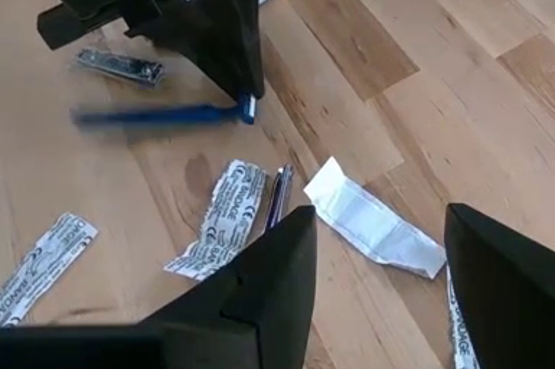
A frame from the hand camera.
Query: A scan reads the image's pixels row by row starting from the bottom. Which does it reach first, the white sachet seen at <371, 221> or the long handle?
Result: the white sachet
Query: Which side edge of the image, right or left, would the metal nail clipper reach first if pushed sideways along the shortest route out?
Result: left
Query: If the column index for the metal nail clipper were accidentally copied from the white sachet seen at <371, 221>, would it be too small or too large, with columns numbered left to right?
Result: too large
Query: Exchanging the long handle with the white sachet seen at <371, 221>, does the white sachet seen at <371, 221> travel toward the image's right or left side?
Result: left
Query: Swinging the camera to the right, is the long handle lost from view earlier or later than the middle of the current shot?
Result: earlier
Query: Which of the white sachet seen at <371, 221> or the metal nail clipper leaves more empty space between itself and the bottom of the image?
Result: the metal nail clipper
